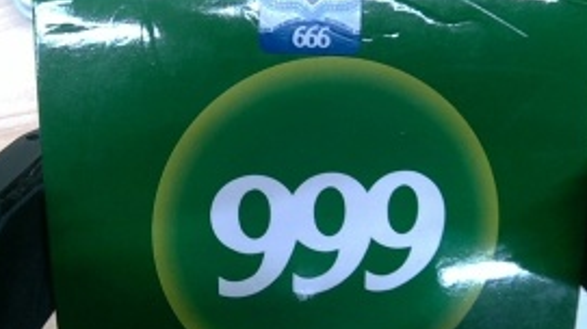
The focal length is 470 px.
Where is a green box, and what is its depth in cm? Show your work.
Pixel: (315, 130)
Opposite edges: (47, 180), (586, 184)
Apparent size = √((586 − 47)² + (184 − 180)²) = 539 px
Physical size ≈ 8.5 cm
Distance = focal length × physical size / apparent size = 470 × 8.5 / 539 = 7.4 cm
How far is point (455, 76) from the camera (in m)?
0.07
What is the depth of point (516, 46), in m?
0.07
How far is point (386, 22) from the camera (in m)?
0.07
